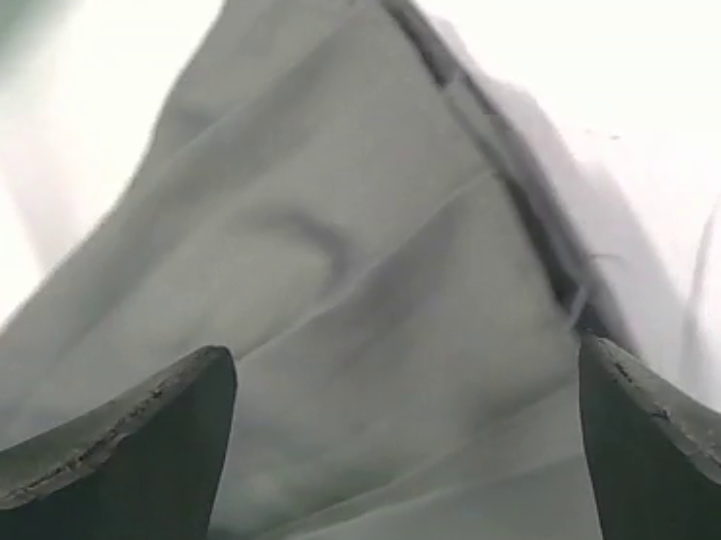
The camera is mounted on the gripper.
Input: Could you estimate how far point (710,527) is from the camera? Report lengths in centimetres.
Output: The range from the camera to point (710,527) is 7.6 centimetres.
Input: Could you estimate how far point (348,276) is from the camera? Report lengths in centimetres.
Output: The range from the camera to point (348,276) is 27.9 centimetres.
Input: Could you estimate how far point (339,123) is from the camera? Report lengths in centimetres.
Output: The range from the camera to point (339,123) is 28.1 centimetres.
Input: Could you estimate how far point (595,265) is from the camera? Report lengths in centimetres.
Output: The range from the camera to point (595,265) is 24.3 centimetres.
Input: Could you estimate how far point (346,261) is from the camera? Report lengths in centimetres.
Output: The range from the camera to point (346,261) is 28.0 centimetres.
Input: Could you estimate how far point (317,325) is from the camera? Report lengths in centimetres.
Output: The range from the camera to point (317,325) is 28.0 centimetres.
